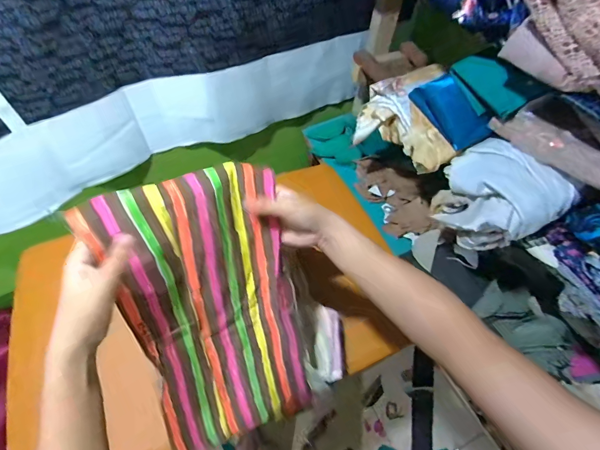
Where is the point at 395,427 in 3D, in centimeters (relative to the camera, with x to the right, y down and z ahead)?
(33.0, 70.6, 122.1)

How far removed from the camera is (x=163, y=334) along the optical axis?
438 millimetres

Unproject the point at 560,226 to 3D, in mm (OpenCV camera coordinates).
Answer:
(427, 2, 577)

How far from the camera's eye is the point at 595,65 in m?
0.433

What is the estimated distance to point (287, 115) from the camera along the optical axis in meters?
1.123

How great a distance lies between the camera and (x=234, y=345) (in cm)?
48.4

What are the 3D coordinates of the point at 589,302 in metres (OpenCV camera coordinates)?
(0.449, 0.120, 0.553)

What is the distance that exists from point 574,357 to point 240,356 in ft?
2.303

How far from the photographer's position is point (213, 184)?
1.232 feet

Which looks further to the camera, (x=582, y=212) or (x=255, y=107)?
(x=255, y=107)

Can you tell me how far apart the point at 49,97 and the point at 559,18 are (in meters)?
0.900

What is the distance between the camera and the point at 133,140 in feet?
3.035

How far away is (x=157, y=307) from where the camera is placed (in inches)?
16.07

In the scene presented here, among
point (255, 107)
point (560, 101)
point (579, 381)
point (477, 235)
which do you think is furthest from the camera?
point (255, 107)

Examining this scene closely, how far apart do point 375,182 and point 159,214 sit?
725 mm

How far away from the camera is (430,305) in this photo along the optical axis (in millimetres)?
376

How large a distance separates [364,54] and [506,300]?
691 millimetres

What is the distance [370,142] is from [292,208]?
693 millimetres

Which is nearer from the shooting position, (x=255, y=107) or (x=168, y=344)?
(x=168, y=344)

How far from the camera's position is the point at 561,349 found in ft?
2.431

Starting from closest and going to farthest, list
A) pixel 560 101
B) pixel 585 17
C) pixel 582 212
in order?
pixel 585 17, pixel 560 101, pixel 582 212

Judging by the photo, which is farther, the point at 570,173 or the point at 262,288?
the point at 570,173

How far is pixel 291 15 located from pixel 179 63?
301mm
